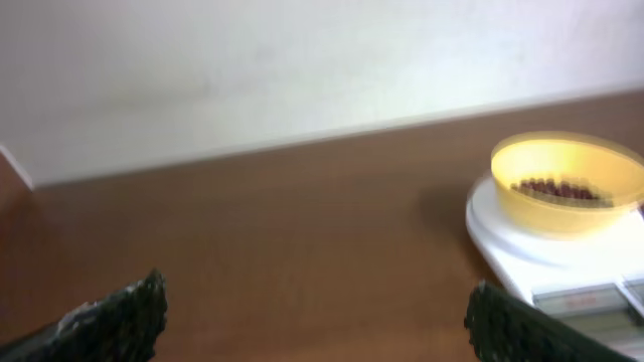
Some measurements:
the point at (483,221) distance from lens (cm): 32.3
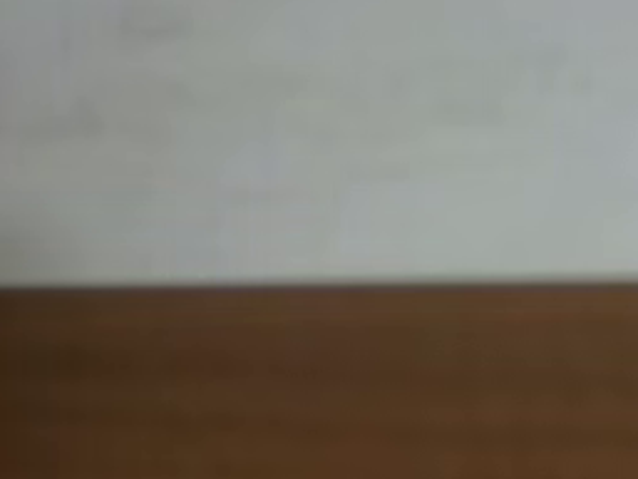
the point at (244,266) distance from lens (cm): 49.4
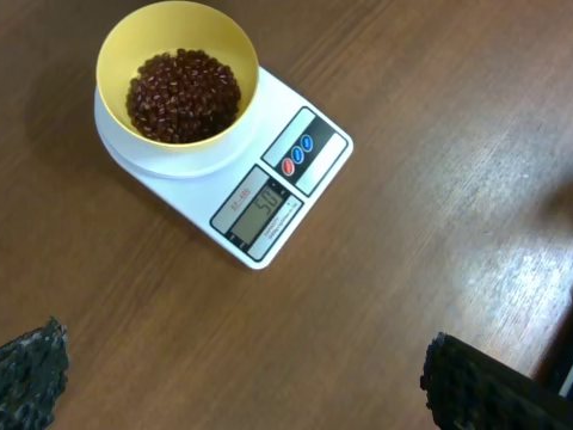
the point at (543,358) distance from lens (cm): 37.0
